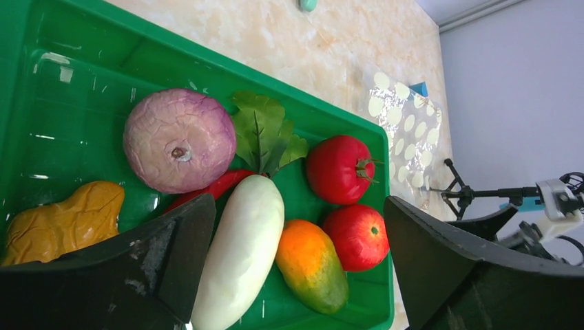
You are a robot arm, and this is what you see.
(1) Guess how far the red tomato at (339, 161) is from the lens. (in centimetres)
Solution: 31 cm
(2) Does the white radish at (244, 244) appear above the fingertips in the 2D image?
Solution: no
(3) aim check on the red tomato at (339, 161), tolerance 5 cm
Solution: no
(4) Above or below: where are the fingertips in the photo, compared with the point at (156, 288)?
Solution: above
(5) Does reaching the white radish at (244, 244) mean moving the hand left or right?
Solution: left
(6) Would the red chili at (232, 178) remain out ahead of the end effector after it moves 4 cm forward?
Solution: yes
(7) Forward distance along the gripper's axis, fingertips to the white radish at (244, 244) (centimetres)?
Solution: 2 cm
